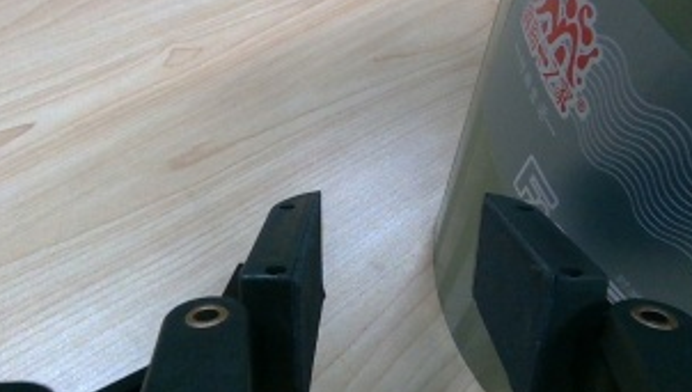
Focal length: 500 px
**Question:** How much distance separates the camera from point (260, 382)?
Options: 0.118 m | 0.079 m
**Answer:** 0.079 m

**Question:** Next, the distance between point (6, 109) and point (455, 313).
Options: 0.448 m | 0.974 m | 0.206 m
**Answer:** 0.206 m

**Question:** What distance is point (684, 136) from the camera at?
Options: 0.086 m | 0.040 m
**Answer:** 0.086 m

**Question:** Looking at this photo, would you say the bin located at (659, 173) is nearer to the camera than point (95, 331)?
Options: Yes | No
**Answer:** Yes

**Question:** Depth reading at point (278, 10)?
Options: 0.277 m | 0.475 m | 0.814 m
**Answer:** 0.277 m

**Question:** Need depth of point (455, 313) from the camera.
Options: 0.049 m | 0.074 m | 0.114 m | 0.173 m
**Answer:** 0.173 m

